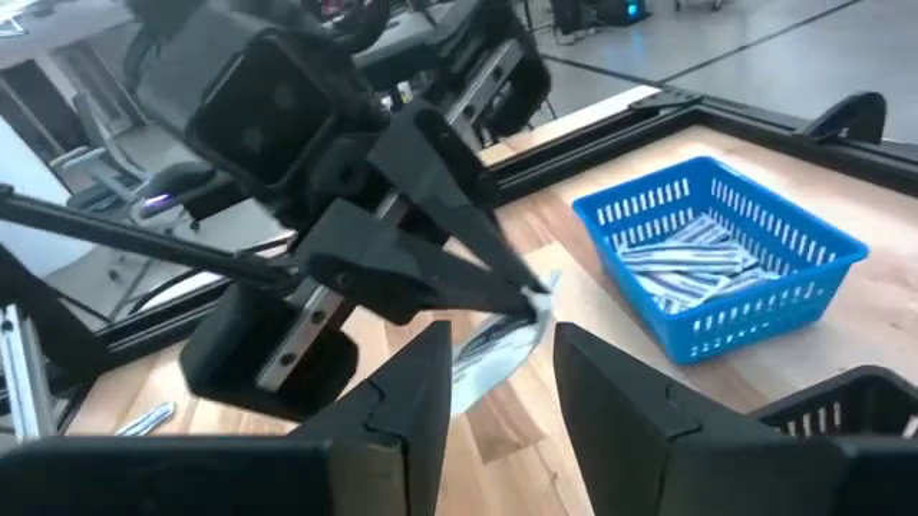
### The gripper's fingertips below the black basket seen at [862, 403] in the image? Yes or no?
No.

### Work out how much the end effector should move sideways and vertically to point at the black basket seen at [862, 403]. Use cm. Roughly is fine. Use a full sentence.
Lining the jaws up with the black basket seen at [862, 403] requires a translation of 16 centimetres right and 7 centimetres down.

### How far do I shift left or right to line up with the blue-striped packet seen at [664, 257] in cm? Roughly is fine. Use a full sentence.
To line the gripper up with the blue-striped packet seen at [664, 257], it needs to move 15 centimetres right.

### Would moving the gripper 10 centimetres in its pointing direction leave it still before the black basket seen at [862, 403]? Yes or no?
No

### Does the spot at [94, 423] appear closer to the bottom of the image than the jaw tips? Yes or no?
Yes.

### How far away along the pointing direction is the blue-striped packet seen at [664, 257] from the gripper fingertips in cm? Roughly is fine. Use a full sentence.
Measured along the approach axis, the fingertips are short of the blue-striped packet seen at [664, 257] by 24 centimetres.

